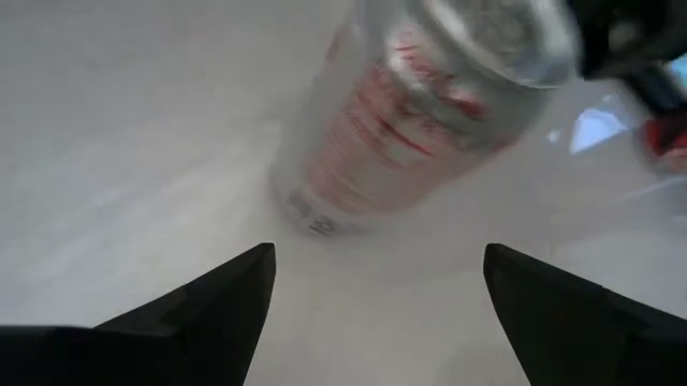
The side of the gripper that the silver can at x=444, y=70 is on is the right.
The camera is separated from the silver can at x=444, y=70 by 8.7 cm.
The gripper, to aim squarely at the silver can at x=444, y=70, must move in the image up.
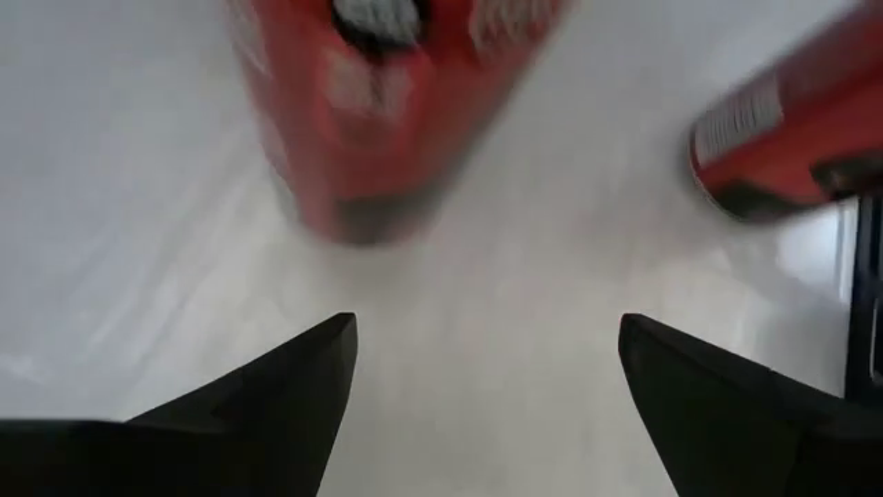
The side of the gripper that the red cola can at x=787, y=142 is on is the right.
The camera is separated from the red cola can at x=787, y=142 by 16.4 cm.
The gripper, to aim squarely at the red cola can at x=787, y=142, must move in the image up.
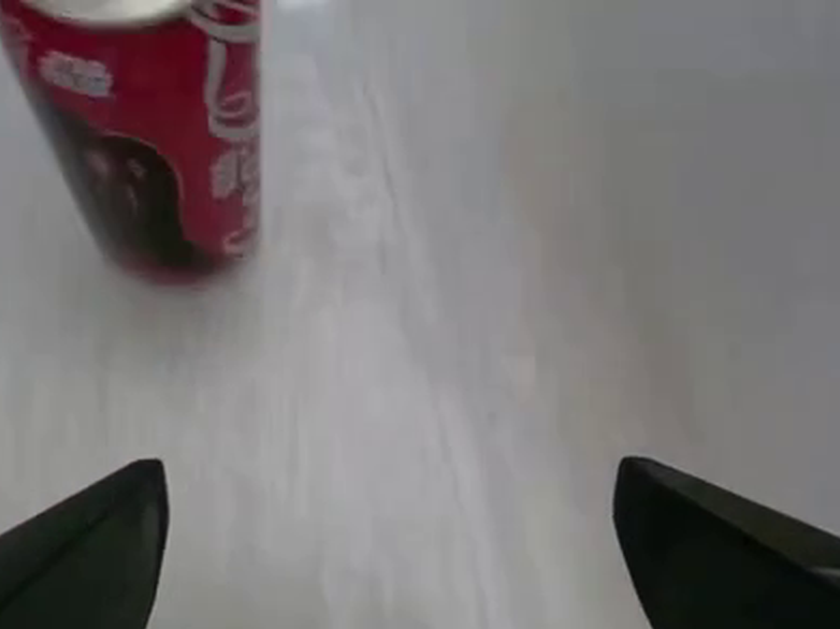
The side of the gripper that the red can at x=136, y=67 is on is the left.
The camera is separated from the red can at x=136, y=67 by 15.8 cm.
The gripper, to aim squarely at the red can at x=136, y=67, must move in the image up.
